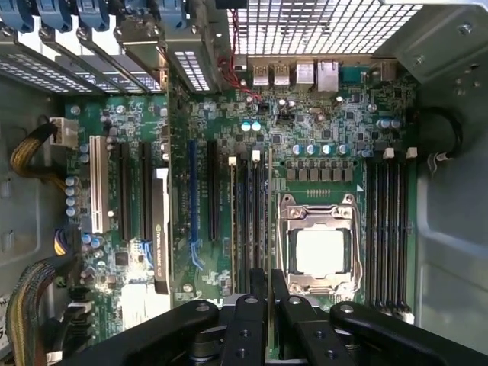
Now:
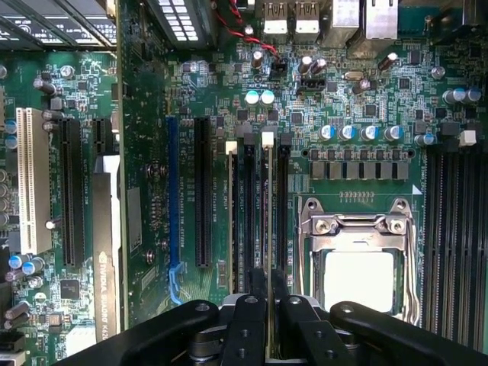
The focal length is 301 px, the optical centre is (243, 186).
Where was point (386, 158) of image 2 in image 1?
[339, 167]
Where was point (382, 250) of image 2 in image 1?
[336, 229]
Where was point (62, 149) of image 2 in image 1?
[118, 162]
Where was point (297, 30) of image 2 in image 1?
[275, 83]
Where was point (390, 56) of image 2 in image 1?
[337, 98]
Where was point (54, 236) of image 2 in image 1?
[111, 222]
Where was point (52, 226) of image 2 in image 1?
[112, 214]
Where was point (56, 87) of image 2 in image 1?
[112, 120]
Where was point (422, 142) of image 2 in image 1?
[361, 155]
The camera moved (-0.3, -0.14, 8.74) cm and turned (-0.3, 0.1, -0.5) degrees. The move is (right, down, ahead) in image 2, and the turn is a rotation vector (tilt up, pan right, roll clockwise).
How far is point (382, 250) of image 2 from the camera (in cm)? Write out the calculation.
Match in image 1: (336, 229)
Lens distortion: small
Corrected for the turn = (336, 229) rotated by (0.3, -0.1, 0.5) degrees = (335, 228)
Parallax in x = 335 - 382 = -47 px
Pixels from centre = 335 - 243 = 92 px
Depth = (focal length * move right - pixels from centre * move ahead) / parallax = (301 * (-0.3) - 92 * 8.74) / (-47) = (-90.3 - 804.08) / (-47) = -894.38 / (-47) = 19.0 cm
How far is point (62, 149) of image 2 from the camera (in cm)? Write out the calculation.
Match in image 1: (118, 162)
Lens distortion: small
Corrected for the turn = (118, 162) rotated by (0.3, -0.1, 0.5) degrees = (118, 159)
Parallax in x = 118 - 62 = 56 px
Pixels from centre = 118 - 243 = -125 px
Depth = (focal length * move right - pixels from centre * move ahead) / parallax = (301 * (-0.3) - (-125) * 8.74) / 56 = (-90.3 - (-1092.5)) / 56 = 1002.2 / 56 = 17.9 cm
